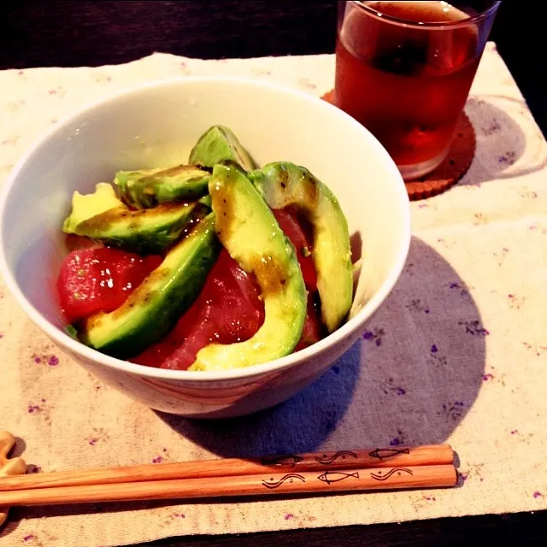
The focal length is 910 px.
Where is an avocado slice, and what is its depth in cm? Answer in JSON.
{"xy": [259, 261], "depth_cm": 30.1}
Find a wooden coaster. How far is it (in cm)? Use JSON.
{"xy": [446, 167], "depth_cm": 46.3}
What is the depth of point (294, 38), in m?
0.564
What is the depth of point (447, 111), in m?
0.444
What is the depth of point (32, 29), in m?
0.571
